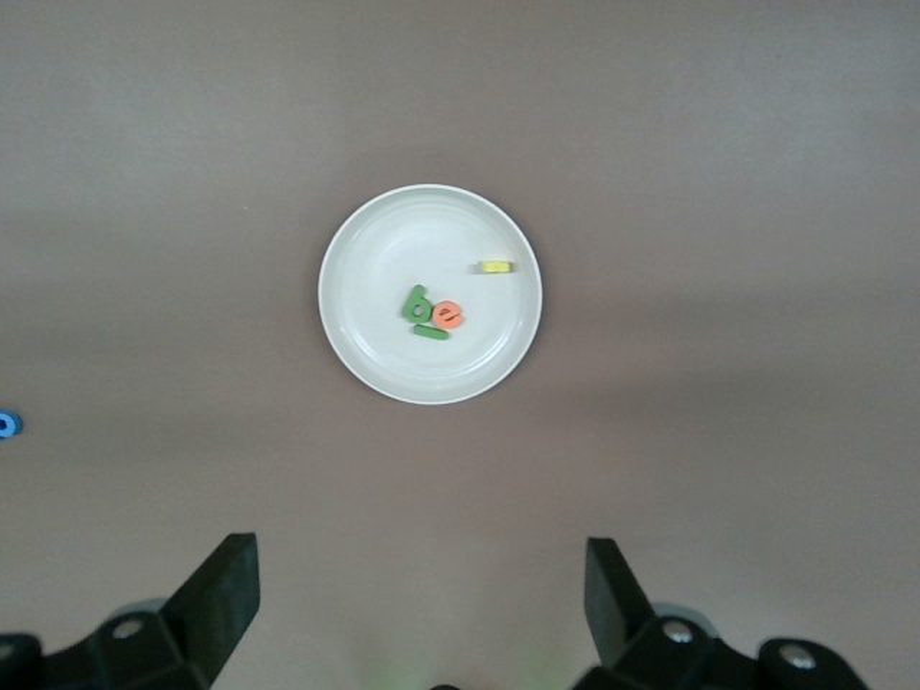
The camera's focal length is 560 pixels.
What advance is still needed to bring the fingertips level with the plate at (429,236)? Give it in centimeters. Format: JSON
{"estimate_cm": 34.9}
